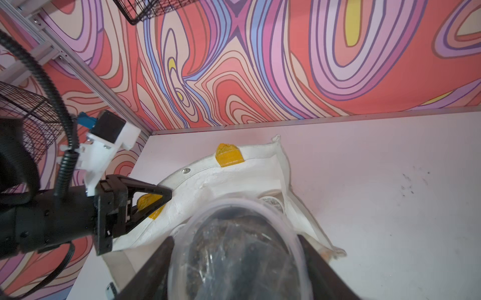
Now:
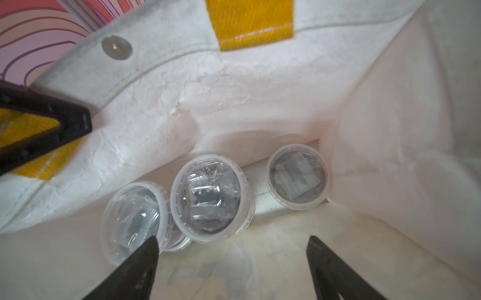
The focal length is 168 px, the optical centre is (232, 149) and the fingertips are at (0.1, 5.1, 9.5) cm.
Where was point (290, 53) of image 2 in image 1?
[245, 165]
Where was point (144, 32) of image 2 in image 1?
[195, 165]
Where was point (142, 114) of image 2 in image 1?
[188, 189]
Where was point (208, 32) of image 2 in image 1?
[216, 163]
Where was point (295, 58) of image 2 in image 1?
[248, 165]
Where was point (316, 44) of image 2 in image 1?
[253, 162]
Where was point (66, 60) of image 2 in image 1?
[169, 176]
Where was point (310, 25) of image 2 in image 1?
[248, 158]
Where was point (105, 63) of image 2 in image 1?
[180, 175]
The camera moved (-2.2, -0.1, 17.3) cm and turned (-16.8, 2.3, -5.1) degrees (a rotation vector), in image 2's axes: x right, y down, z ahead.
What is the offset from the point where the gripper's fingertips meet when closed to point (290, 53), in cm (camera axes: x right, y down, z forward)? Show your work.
Same point in image 1: (245, 165)
Lens distortion: small, but non-square pixels can throw off triangulation
Depth by eye ≈ 10.1 cm
Right of the camera ≈ 3.5 cm
Down from the camera ≈ -5.4 cm
Offset = (right, down, depth) − fingertips = (3.5, -5.4, 10.1) − (0.1, 5.1, 9.5) = (3.4, -10.5, 0.6) cm
Would closing now pinch that exact spot? no
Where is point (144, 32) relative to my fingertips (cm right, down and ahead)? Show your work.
Same point in image 1: (195, 165)
Lens distortion: small, but non-square pixels can throw off triangulation
Depth by eye ≈ 9.7 cm
Right of the camera ≈ -5.1 cm
Down from the camera ≈ -6.3 cm
Offset = (right, down, depth) − fingertips = (-5.1, -6.3, 9.7) − (0.1, 5.1, 9.5) = (-5.2, -11.4, 0.2) cm
Would closing now pinch that exact spot? no
